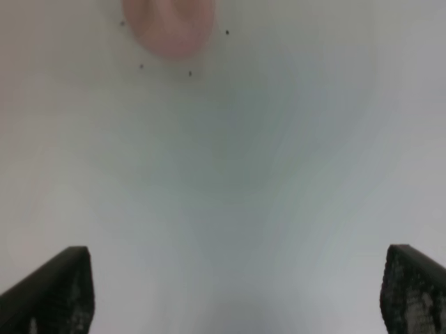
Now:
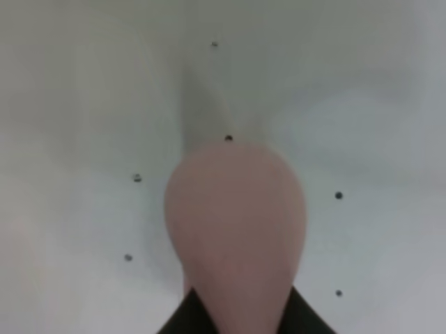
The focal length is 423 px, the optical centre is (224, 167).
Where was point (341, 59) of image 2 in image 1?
out of view
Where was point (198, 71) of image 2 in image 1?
out of view
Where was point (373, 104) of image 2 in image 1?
out of view
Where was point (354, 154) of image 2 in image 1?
out of view
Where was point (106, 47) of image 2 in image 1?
out of view
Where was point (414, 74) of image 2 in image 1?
out of view
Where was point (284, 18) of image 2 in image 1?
out of view
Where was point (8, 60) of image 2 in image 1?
out of view
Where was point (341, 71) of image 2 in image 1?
out of view
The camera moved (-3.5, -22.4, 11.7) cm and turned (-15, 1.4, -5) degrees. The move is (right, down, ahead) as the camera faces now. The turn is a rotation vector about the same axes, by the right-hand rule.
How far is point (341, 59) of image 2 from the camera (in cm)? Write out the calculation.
In image 1: out of view, so can't triangulate
Depth ~ 13.6 cm
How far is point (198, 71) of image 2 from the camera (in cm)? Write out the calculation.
In image 1: out of view, so can't triangulate
Depth ~ 13.7 cm
